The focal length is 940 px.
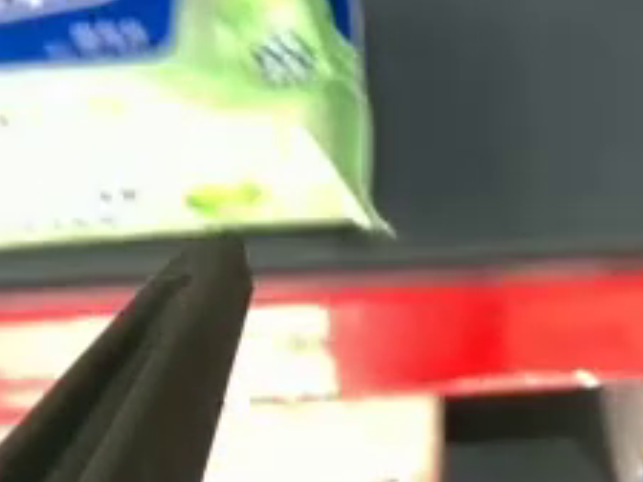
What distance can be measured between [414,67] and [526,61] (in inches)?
1.53

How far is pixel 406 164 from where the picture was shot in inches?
12.19

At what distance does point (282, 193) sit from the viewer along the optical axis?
26.6 cm

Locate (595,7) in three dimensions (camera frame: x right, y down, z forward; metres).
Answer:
(0.099, -0.086, 0.341)

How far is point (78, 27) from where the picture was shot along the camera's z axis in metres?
0.276

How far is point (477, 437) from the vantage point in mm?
685

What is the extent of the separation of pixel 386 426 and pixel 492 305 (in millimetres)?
219

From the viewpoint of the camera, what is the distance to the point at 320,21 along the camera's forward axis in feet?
0.954

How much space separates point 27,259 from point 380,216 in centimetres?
10.1

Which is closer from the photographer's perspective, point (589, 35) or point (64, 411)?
point (64, 411)

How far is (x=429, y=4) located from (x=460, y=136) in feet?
0.202

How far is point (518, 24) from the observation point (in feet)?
1.115

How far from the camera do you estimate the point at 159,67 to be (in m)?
0.265

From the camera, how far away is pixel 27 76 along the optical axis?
0.270 meters

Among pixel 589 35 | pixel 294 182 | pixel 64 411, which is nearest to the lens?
pixel 64 411

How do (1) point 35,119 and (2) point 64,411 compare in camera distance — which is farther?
(1) point 35,119

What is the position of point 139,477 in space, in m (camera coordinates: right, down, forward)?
(-0.017, 0.024, 0.099)

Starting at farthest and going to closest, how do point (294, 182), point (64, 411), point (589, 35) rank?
point (589, 35)
point (294, 182)
point (64, 411)

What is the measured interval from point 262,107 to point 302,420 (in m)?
0.266

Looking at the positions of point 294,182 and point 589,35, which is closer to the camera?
point 294,182

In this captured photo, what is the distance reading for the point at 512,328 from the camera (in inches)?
11.41

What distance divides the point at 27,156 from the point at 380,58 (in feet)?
0.404

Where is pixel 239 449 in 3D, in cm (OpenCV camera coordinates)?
(-4.0, 10.6, 50.1)
